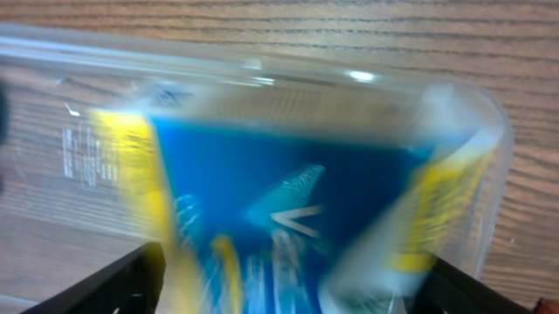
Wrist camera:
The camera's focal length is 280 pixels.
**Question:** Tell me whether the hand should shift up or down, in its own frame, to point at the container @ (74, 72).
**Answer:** up

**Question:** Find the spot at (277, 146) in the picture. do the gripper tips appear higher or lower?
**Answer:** lower

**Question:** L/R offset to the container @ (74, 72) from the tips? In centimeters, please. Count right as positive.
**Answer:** -13.7

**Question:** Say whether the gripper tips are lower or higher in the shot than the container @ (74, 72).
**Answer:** lower

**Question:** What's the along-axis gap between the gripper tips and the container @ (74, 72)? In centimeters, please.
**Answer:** 12.2

